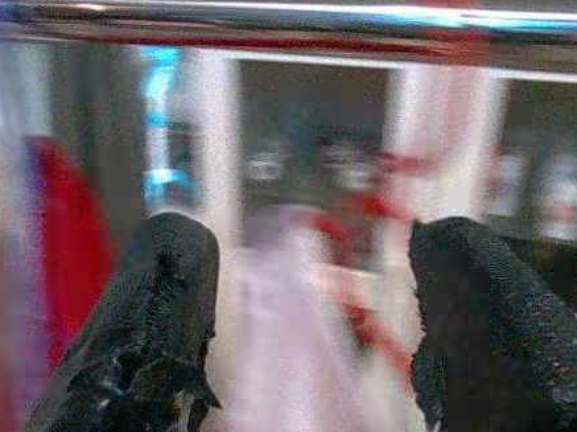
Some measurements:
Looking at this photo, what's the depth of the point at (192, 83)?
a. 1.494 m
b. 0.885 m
b
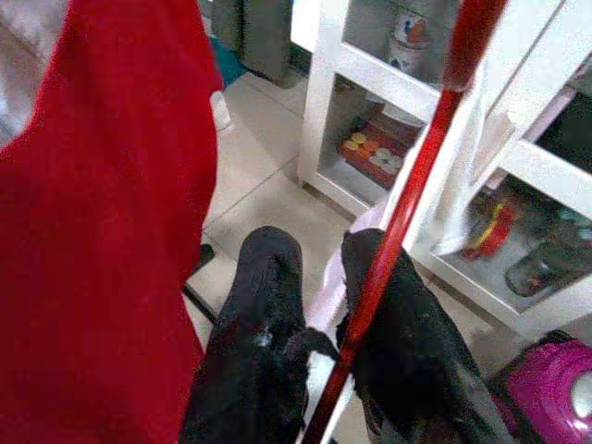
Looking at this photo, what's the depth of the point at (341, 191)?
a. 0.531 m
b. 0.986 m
b
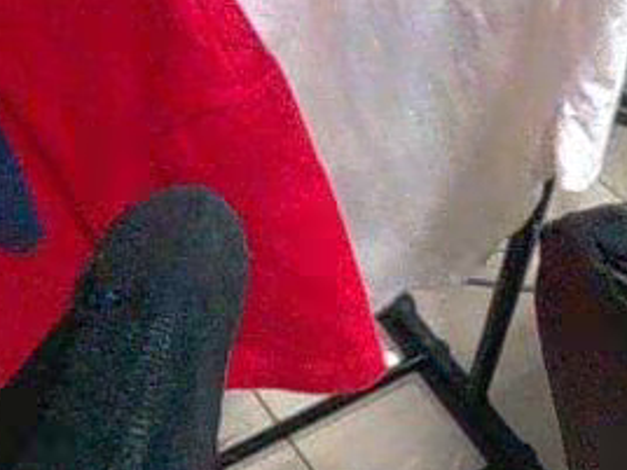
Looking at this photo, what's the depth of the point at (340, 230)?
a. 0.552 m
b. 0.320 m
b
